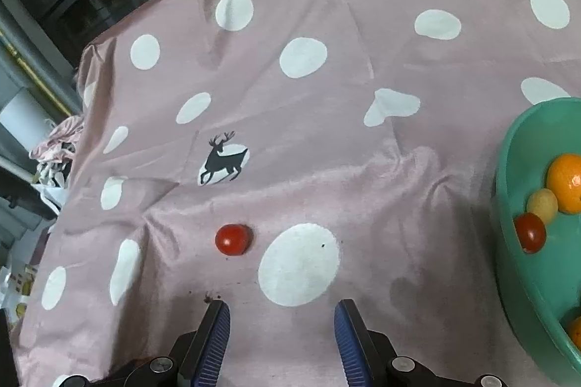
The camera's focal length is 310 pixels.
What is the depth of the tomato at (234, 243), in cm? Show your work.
Actual size ~ 2.7 cm
Endpoints: (234, 224), (234, 256)
Size in the image = 256 - 224 = 32 px
Distance = focal length * actual size / size in the image = 310 * 2.7 / 32 = 26.2 cm
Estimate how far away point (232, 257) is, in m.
0.268
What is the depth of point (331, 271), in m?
0.224
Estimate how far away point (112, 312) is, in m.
0.272
